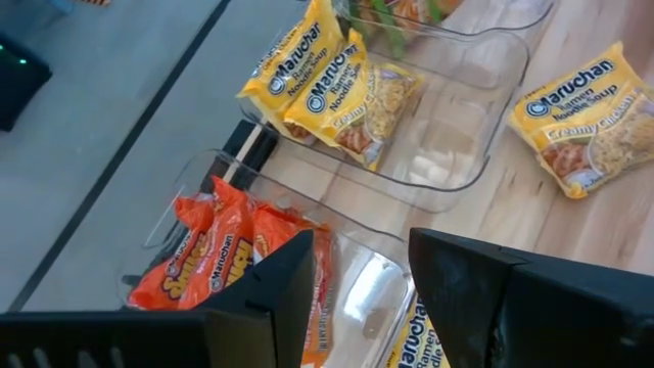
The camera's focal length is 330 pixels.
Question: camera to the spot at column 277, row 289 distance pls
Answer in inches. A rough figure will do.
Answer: Roughly 3 inches from the viewpoint.

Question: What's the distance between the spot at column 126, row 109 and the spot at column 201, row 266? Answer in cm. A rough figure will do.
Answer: 189 centimeters

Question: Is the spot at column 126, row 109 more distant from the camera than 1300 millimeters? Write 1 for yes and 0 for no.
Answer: 1

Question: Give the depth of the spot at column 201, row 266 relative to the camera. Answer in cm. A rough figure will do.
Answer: 29 centimeters from the camera.

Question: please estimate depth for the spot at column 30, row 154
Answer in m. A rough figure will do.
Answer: The depth is 1.88 meters.

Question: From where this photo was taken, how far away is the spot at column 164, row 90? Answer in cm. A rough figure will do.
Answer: 178 centimeters from the camera.

